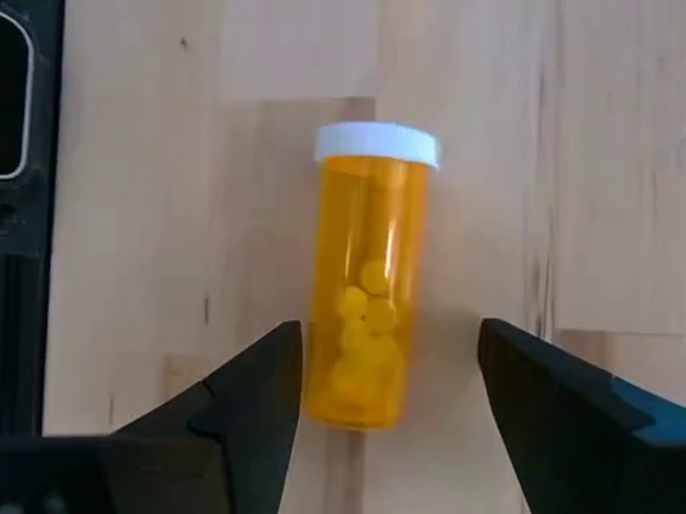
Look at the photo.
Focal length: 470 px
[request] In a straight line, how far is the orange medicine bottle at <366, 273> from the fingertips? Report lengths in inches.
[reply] 0.7 inches
